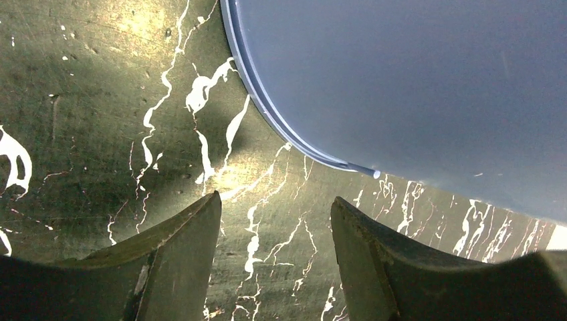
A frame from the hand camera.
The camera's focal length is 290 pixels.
In the left-right direction, the blue container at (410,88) is displaced from the claw by 5.0 cm right.
Only counting the approach direction, the blue container is forward of the fingertip plane by 0.7 cm.
